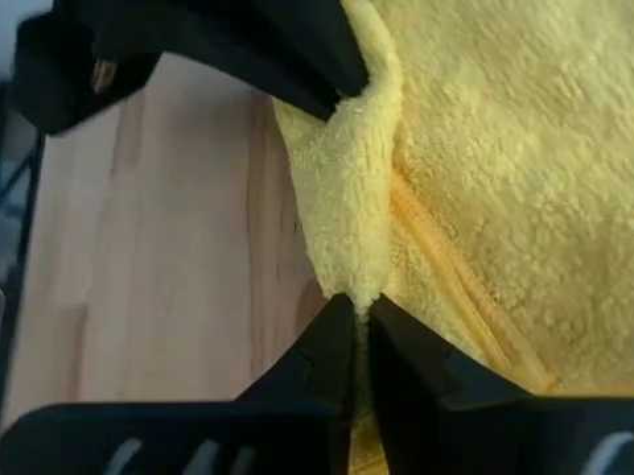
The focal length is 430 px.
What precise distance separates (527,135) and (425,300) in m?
0.048

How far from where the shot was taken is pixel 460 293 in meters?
0.102

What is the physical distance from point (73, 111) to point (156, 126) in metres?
0.091

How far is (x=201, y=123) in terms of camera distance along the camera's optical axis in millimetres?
209

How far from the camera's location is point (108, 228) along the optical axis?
24.5 cm

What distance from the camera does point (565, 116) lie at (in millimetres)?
100

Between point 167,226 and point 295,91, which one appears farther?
point 167,226

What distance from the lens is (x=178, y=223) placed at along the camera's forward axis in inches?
7.96

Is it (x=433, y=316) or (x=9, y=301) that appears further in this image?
(x=9, y=301)

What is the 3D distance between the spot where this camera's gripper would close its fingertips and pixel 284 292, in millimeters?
50

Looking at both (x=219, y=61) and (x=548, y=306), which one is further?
(x=219, y=61)

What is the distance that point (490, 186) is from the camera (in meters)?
0.106

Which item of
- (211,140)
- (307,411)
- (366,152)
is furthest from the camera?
(211,140)

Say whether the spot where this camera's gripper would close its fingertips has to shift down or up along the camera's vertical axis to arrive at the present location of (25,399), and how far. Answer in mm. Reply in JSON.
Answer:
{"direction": "down", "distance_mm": 79}

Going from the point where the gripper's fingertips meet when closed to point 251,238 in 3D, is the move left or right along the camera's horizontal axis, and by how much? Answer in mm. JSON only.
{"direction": "left", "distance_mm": 37}

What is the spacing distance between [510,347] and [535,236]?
0.026 m

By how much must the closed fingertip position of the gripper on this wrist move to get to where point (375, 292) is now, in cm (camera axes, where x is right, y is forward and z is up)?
(0.3, -0.4, 0.6)

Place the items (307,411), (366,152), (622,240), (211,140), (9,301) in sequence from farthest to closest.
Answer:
(9,301) → (211,140) → (366,152) → (622,240) → (307,411)

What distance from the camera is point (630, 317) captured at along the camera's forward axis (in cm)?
8.6

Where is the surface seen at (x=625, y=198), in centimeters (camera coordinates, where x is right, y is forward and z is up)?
(6.4, 8.8, 0.8)

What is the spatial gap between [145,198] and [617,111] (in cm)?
20.5

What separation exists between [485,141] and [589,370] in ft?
0.193

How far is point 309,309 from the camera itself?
14.4 cm

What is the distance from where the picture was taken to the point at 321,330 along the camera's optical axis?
8.3cm

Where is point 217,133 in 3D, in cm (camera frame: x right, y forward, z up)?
(-4.6, 19.9, 4.8)

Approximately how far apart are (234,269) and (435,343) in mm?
109

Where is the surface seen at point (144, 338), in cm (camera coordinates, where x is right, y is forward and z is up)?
(-8.0, 19.9, -4.7)
